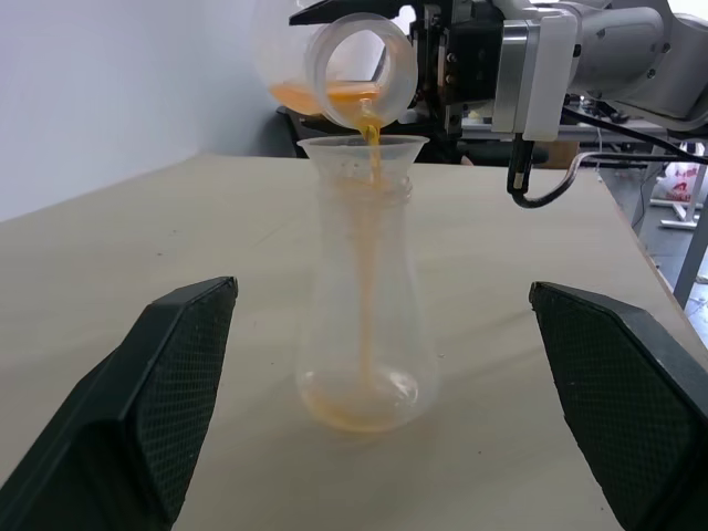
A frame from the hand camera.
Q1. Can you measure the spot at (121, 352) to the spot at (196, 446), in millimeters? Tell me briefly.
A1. The spot at (196, 446) lies at a distance from the spot at (121, 352) of about 23 millimeters.

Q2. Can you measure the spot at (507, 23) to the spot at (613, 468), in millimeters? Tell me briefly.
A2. The spot at (613, 468) lies at a distance from the spot at (507, 23) of about 199 millimeters.

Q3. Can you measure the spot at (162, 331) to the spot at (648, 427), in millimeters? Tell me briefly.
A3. The spot at (648, 427) lies at a distance from the spot at (162, 331) of about 75 millimeters.

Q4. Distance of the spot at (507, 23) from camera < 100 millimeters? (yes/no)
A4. no

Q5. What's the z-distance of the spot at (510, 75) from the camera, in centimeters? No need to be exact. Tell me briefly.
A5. In camera coordinates, the spot at (510, 75) has a depth of 20 centimeters.

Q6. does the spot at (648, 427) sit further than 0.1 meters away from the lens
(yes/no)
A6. no

